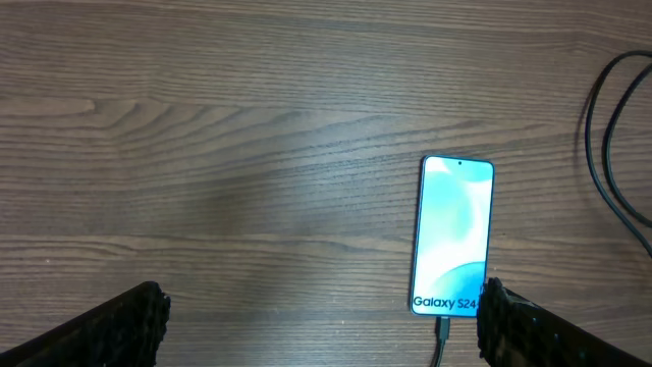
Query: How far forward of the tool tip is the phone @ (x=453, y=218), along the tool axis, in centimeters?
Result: 21.1 centimeters.
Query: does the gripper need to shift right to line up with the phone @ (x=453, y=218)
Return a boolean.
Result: True
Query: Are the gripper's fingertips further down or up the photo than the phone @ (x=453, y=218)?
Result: Down.
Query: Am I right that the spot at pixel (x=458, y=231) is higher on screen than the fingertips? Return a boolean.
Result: True.
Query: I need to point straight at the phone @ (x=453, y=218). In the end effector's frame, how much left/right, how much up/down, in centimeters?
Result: 12.7 centimeters right / 10.4 centimeters down.
